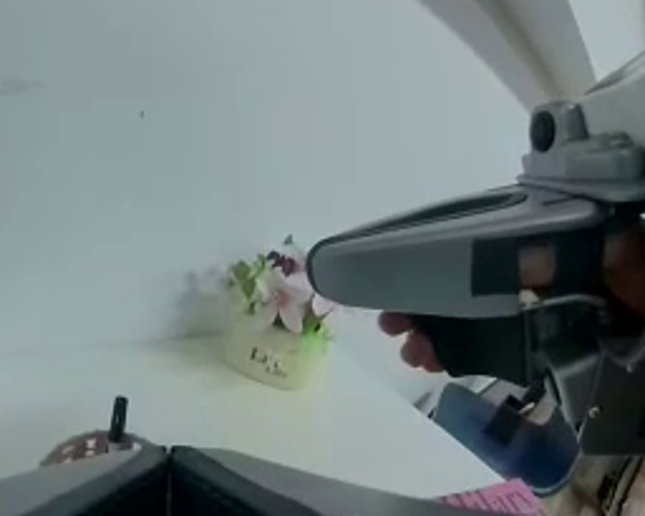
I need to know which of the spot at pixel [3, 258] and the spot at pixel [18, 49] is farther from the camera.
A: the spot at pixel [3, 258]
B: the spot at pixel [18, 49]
A
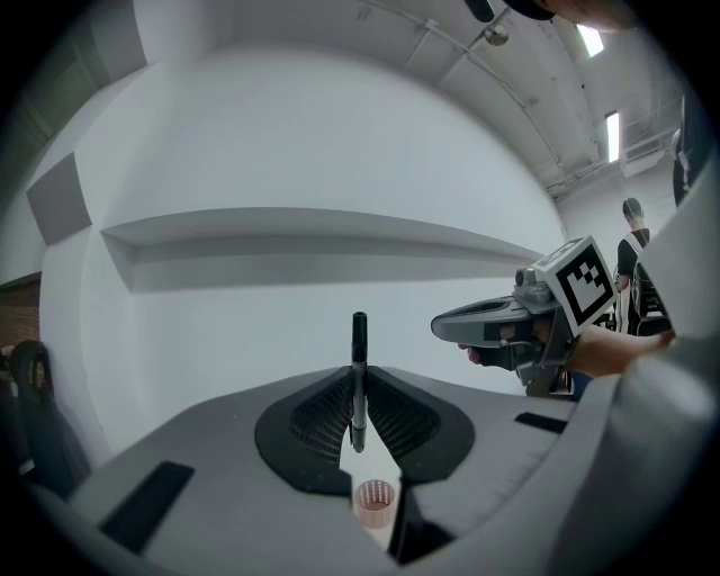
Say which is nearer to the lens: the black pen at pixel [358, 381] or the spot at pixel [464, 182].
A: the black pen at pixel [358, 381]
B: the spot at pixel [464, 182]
A
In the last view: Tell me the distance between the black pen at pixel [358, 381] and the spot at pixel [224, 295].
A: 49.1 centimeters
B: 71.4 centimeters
A
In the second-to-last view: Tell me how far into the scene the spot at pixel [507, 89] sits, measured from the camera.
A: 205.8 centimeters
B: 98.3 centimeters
B
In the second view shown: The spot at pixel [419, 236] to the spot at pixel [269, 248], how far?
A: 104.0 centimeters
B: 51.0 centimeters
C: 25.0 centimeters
B
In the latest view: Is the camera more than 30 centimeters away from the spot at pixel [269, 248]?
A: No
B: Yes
B
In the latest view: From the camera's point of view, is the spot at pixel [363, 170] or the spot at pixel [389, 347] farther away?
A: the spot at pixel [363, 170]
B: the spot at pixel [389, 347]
B
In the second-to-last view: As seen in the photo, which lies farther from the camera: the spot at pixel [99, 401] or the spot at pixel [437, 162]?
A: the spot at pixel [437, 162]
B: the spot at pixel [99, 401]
A
